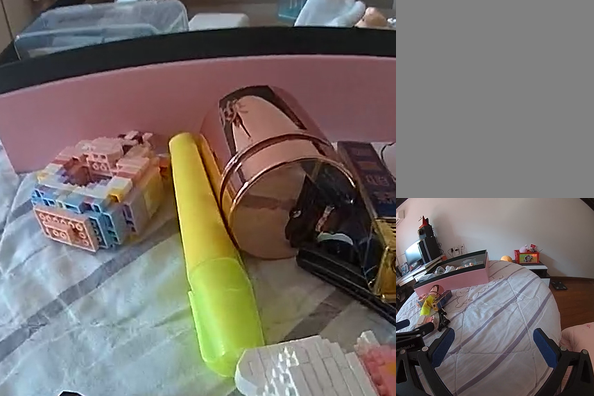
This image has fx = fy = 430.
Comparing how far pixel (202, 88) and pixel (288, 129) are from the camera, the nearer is pixel (288, 129).
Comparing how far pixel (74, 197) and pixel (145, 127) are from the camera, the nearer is pixel (74, 197).
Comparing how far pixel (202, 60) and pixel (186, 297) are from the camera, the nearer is pixel (186, 297).
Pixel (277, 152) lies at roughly 0.131m from the camera.
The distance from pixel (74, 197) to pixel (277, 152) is 0.075m.
